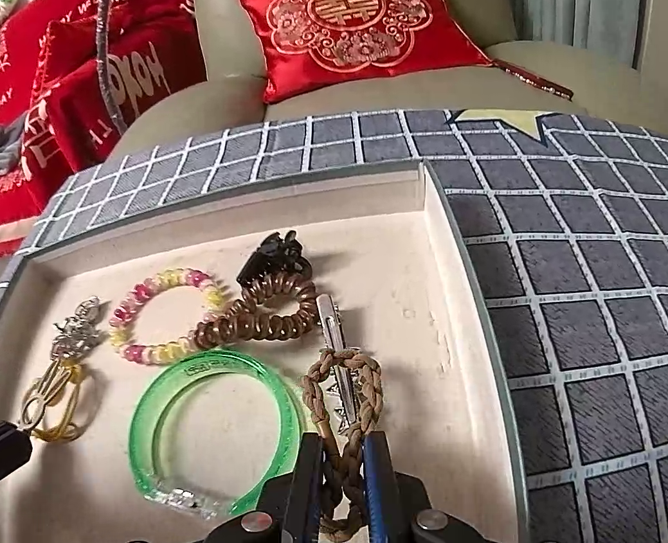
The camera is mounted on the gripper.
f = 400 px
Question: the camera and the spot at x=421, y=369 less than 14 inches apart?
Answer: yes

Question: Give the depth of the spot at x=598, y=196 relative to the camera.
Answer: 8.8 inches

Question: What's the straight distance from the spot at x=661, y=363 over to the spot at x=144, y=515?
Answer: 9.8 inches

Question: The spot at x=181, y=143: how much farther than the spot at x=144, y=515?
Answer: 8.9 inches

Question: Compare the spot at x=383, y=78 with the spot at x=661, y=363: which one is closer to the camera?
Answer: the spot at x=661, y=363

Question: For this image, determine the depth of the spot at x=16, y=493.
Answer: 5.6 inches

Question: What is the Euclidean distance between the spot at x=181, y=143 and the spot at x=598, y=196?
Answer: 14.1 inches

